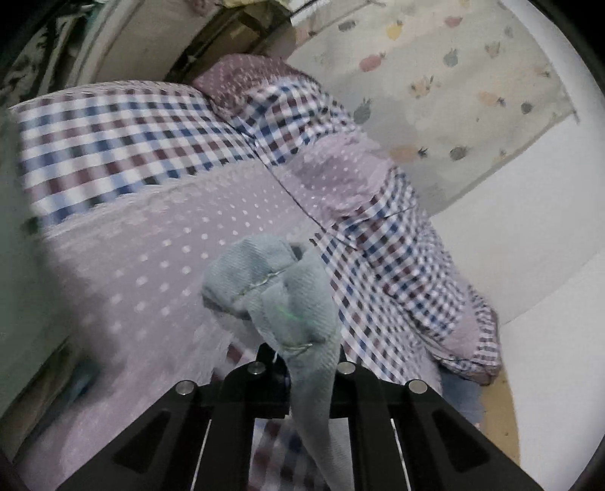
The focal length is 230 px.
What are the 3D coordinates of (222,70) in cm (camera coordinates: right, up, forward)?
(-22.5, 56.3, 49.0)

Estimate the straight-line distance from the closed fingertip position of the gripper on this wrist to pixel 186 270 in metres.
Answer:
0.192

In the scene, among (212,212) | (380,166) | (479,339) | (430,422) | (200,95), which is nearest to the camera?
(430,422)

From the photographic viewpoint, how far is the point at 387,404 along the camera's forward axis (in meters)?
0.063

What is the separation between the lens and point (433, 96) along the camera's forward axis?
2.564ft

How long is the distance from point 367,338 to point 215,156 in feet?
1.739

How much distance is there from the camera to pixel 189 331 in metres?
0.227

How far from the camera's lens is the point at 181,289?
245mm

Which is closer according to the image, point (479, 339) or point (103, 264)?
point (103, 264)

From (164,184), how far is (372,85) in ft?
3.576

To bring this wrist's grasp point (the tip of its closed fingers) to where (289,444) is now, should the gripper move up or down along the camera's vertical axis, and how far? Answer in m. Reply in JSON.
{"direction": "down", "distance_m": 0.202}

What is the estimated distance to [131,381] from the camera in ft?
0.464

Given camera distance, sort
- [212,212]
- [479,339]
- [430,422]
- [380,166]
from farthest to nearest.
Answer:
[479,339] → [380,166] → [212,212] → [430,422]

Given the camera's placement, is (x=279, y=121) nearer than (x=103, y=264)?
No

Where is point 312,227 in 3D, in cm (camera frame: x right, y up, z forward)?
(3.5, 7.9, 57.8)

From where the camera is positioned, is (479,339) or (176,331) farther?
(479,339)

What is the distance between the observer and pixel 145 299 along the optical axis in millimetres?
201

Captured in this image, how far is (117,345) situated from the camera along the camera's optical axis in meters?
0.149

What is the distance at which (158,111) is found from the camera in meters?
0.332

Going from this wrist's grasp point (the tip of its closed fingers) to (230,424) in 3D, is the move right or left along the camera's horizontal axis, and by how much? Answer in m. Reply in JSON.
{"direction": "left", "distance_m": 0.019}

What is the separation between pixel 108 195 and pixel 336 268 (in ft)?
1.628

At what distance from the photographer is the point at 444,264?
81.1cm

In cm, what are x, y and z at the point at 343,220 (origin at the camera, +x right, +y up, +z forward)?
(13.1, 11.2, 65.5)

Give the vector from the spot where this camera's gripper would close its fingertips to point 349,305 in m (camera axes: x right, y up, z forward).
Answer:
(0.119, -0.074, 0.388)

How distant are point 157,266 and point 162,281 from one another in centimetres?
1.9

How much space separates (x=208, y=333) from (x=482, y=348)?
3.896ft

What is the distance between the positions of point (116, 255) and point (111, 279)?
0.030 metres
